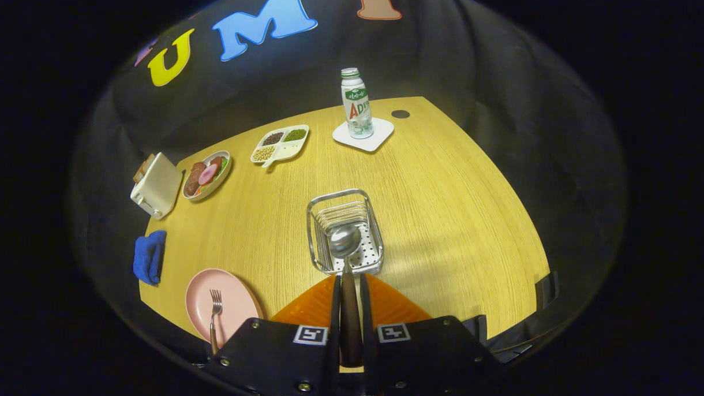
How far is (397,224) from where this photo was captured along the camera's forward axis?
0.278 m

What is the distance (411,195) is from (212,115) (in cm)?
75.1

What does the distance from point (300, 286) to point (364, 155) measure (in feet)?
1.025

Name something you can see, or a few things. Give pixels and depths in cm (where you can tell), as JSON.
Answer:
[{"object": "white coaster", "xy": [379, 131], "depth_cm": 42.3}, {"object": "blue cloth", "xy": [150, 257]}, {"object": "bottle", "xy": [356, 103], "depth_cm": 34.5}, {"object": "white divided dish", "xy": [281, 144], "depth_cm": 45.1}, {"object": "fork", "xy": [216, 310]}, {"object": "pink plate", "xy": [236, 302], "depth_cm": 21.4}]

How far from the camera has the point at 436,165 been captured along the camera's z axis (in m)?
0.339

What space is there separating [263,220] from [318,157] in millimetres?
199

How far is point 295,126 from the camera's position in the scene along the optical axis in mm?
502

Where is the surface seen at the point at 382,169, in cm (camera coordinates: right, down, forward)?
(6.0, -6.4, 35.5)

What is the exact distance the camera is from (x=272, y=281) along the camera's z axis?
24.7 centimetres

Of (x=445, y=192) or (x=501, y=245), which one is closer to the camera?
(x=501, y=245)

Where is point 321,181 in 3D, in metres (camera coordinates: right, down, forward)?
(-0.060, -0.037, 0.362)

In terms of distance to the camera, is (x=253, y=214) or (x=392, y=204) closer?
(x=392, y=204)

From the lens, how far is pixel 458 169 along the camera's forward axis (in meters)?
0.324

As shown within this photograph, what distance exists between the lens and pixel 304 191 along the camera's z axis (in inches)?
13.92

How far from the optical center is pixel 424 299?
200 mm

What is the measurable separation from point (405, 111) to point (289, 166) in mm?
382

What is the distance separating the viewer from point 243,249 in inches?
11.33

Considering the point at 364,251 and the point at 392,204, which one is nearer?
the point at 364,251
